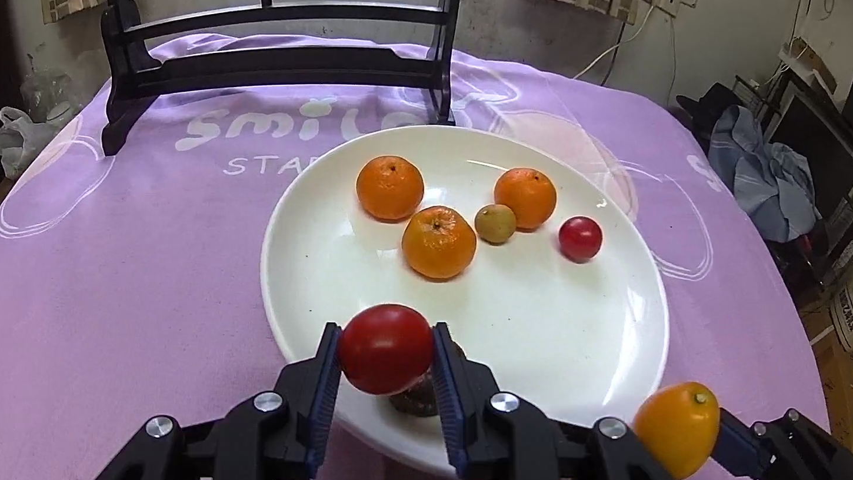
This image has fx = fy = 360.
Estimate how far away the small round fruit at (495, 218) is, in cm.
23.7
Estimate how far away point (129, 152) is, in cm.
28.6
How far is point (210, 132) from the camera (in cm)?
30.1
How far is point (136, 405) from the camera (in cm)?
14.9
